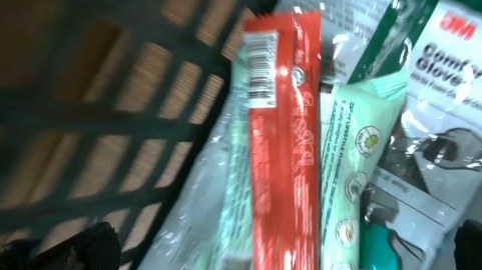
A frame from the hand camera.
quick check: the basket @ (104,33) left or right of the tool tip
left
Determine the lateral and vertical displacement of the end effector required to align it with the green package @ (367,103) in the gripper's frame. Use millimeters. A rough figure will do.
35mm to the right, 18mm up
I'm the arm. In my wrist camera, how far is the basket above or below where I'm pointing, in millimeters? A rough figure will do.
54mm up
